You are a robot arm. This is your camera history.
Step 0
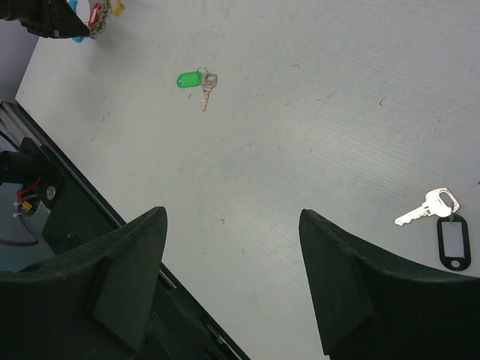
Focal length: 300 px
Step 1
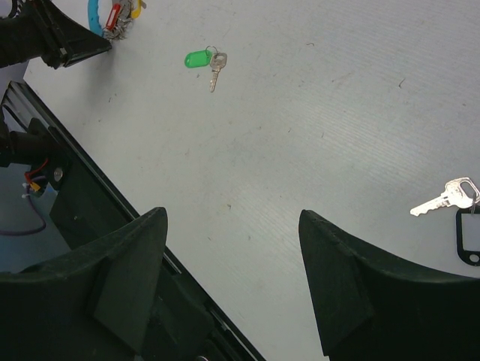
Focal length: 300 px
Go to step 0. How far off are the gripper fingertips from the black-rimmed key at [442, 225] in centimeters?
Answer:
21.5
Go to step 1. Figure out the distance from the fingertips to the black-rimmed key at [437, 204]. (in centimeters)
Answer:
20.4
